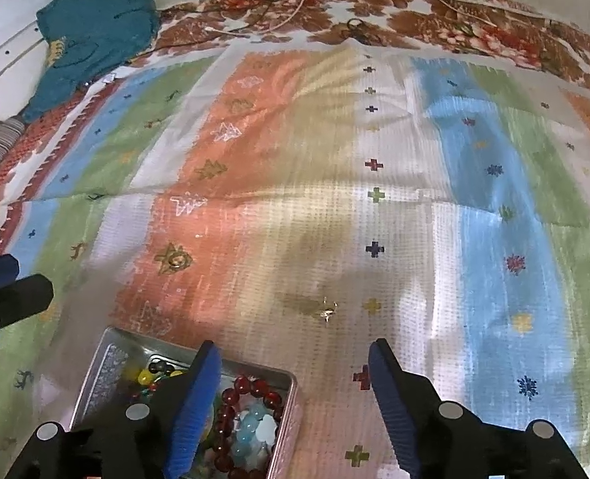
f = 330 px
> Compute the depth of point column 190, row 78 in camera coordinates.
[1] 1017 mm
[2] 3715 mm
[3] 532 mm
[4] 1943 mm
3
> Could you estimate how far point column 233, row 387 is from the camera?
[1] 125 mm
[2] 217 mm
2
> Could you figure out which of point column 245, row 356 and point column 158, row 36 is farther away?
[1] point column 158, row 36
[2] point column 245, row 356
1
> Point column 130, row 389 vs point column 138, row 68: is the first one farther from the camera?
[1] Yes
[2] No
2
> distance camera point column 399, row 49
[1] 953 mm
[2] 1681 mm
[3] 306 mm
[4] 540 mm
4
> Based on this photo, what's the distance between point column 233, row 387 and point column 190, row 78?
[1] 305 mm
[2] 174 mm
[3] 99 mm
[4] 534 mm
4
